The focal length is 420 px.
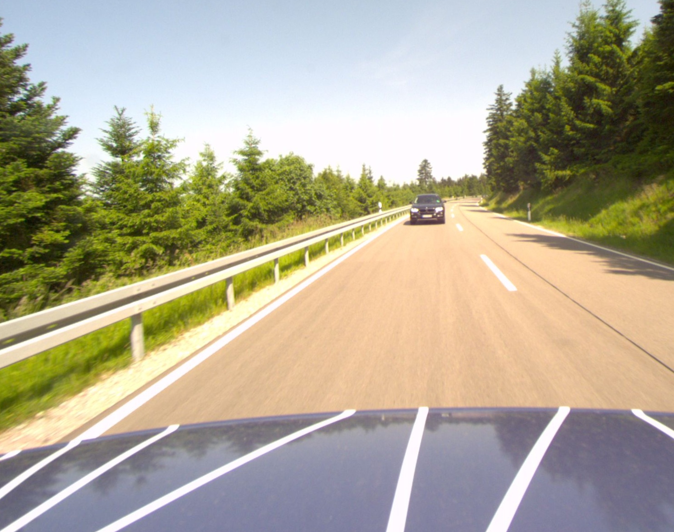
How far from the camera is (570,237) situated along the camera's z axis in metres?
14.4

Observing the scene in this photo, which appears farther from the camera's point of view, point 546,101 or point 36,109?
point 546,101

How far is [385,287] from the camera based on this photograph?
26.0ft

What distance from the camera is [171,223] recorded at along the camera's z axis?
19.3 meters

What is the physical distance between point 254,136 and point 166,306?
20163 mm

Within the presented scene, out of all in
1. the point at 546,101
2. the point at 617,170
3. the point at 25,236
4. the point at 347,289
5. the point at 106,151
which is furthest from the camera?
the point at 546,101

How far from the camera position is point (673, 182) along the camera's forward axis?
13645 mm

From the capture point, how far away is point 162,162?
18832mm

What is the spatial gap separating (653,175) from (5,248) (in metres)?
22.8

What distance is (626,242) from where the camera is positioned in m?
11.6

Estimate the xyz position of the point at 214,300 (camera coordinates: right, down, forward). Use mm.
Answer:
(-1736, 460, 7022)

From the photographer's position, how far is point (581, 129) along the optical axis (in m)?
26.5

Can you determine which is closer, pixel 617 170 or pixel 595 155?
pixel 617 170

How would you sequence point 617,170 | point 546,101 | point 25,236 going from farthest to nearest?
point 546,101, point 617,170, point 25,236

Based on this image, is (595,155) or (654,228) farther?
(595,155)

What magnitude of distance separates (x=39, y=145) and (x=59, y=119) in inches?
63.0

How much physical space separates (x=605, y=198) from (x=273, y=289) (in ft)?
58.4

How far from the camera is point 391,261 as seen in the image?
10961 millimetres

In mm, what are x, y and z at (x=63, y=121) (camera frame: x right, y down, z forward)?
(-7945, -4468, 14024)

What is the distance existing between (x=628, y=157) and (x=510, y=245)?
15421 mm

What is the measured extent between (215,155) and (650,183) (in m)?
22.7

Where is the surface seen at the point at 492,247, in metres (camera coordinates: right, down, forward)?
(4.86, -0.52, 12.29)

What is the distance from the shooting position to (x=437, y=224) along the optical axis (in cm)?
2270
